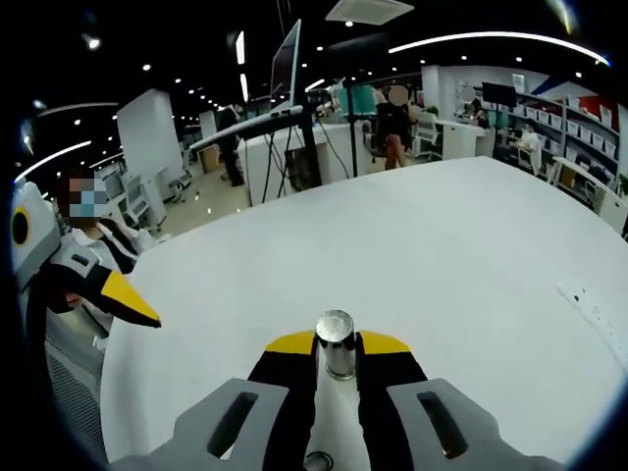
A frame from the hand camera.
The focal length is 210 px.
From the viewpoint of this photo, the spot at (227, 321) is 7 inches away.
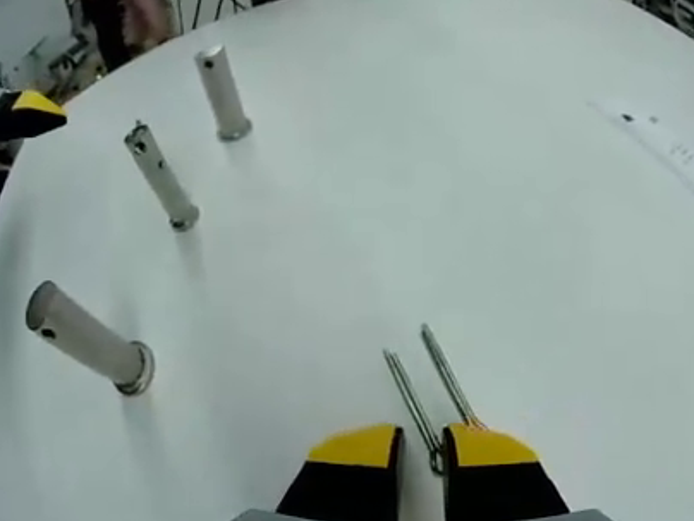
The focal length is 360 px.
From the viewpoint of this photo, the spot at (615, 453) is 4 inches away.
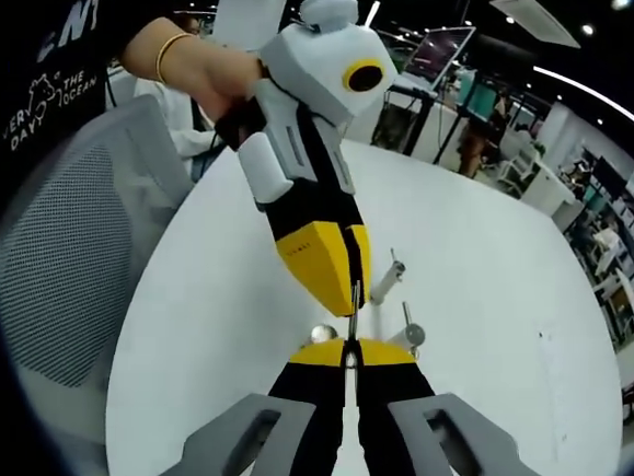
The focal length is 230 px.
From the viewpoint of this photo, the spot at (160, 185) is 11 inches away.
